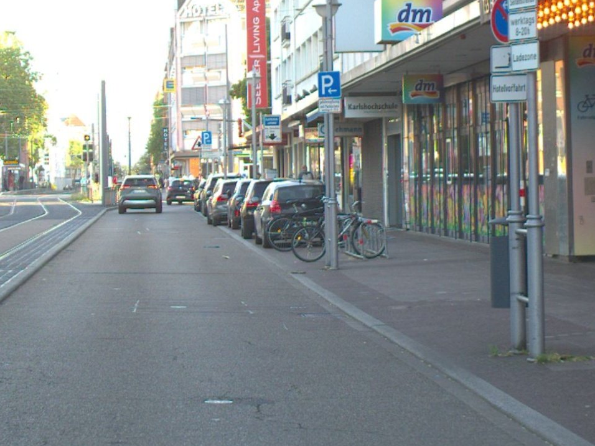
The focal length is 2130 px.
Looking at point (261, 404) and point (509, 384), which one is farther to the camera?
point (509, 384)

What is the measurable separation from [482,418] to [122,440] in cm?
249

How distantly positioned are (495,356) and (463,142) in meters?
28.2

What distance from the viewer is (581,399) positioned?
14353 mm

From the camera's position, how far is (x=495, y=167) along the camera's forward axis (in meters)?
41.5

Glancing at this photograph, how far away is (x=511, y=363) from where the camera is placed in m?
17.0

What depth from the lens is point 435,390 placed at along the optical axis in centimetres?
1523

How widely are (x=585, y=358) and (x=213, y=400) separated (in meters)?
3.69

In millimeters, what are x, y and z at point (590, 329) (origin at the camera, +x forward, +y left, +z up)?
(20027, -2721, -986)

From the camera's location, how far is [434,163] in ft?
166

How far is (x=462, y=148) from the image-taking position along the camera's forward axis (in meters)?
45.7

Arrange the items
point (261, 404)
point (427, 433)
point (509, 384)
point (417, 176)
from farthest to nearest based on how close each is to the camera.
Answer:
point (417, 176) → point (509, 384) → point (261, 404) → point (427, 433)

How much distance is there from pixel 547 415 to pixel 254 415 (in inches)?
72.5

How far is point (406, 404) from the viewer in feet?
46.8

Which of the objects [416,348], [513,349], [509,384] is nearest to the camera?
[509,384]

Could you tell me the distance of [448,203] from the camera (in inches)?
1893

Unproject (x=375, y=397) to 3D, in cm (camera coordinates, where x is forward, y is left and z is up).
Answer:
(1468, -54, -119)

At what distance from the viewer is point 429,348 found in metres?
18.7

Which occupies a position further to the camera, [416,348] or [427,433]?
[416,348]

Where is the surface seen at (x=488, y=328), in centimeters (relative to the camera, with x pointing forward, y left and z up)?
(2051, -183, -100)

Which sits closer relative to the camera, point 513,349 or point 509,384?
point 509,384

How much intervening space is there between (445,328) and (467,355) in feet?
10.7

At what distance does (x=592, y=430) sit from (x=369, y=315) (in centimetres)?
1124
